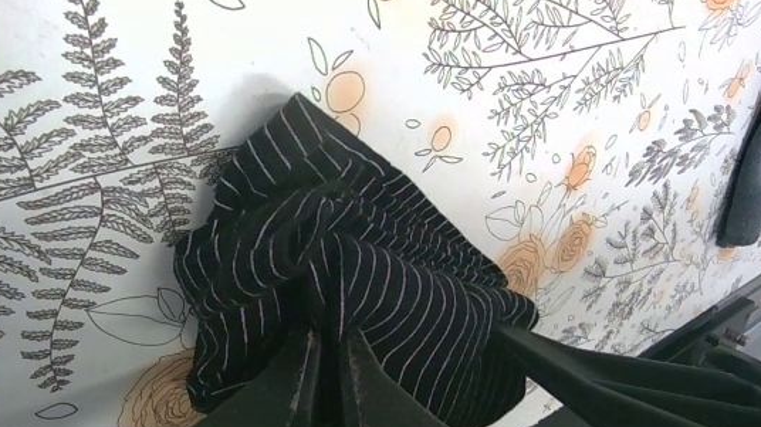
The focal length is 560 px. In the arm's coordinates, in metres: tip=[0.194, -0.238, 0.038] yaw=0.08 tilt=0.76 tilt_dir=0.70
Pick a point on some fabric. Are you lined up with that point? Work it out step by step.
Fabric: pixel (321, 237)
Spot straight below the gripper: (281, 302)
Gap right in the image: about -0.002 m
Gap up in the image: about 0.029 m
Image right, in the arm's axes = (cos(yaw), sin(yaw)) = (cos(0.08), sin(0.08)) = (0.997, 0.080)
Image up, in the arm's axes = (-sin(yaw), cos(yaw)) = (-0.080, 0.997)
Move = gap right * image right + gap up * image up = -0.002 * (0.997, 0.080) + 0.029 * (-0.080, 0.997) = (-0.004, 0.029) m
Target = tip + move = (0.194, -0.238) + (-0.004, 0.029) = (0.190, -0.209) m
Distance to move = sqrt((-0.004)^2 + 0.029^2) = 0.029 m
Lined up (within 0.02 m)? 0.029 >= 0.02, so no
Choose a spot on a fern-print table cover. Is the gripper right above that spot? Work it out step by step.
Fern-print table cover: pixel (561, 77)
Spot straight below the gripper: (281, 302)
Gap right in the image: about 0.121 m
Gap up in the image: about 0.055 m
Image right, in the arm's axes = (cos(yaw), sin(yaw)) = (cos(0.08), sin(0.08)) = (0.997, 0.080)
Image up, in the arm's axes = (-sin(yaw), cos(yaw)) = (-0.080, 0.997)
Move = gap right * image right + gap up * image up = 0.121 * (0.997, 0.080) + 0.055 * (-0.080, 0.997) = (0.116, 0.065) m
Target = tip + move = (0.194, -0.238) + (0.116, 0.065) = (0.310, -0.173) m
Distance to move = sqrt(0.116^2 + 0.065^2) = 0.133 m
Lined up (within 0.02 m)? 0.133 >= 0.02, so no
